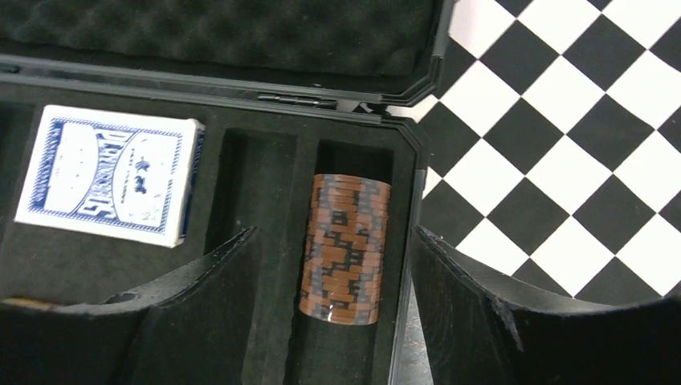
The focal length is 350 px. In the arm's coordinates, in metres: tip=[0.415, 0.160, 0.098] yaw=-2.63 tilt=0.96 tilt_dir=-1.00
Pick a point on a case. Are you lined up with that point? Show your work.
Case: pixel (251, 66)
Going straight down, the gripper lands at: (337, 231)
Error right in the image ≈ -0.049 m
Error up in the image ≈ 0.090 m
Image right, in the arm's axes = (cos(yaw), sin(yaw)) = (cos(-2.63), sin(-2.63)) = (-0.872, -0.490)
Image up, in the arm's axes = (-sin(yaw), cos(yaw)) = (0.490, -0.872)
Move = error right × image right + error up × image up = -0.049 × (-0.872, -0.490) + 0.090 × (0.490, -0.872) = (0.087, -0.054) m
New position = tip + move = (0.415, 0.160) + (0.087, -0.054) = (0.502, 0.106) m
Distance to move = √(0.087² + (-0.054)²) = 0.102 m
Lined up (within 0.02 m)? 0.102 ≥ 0.02, so no
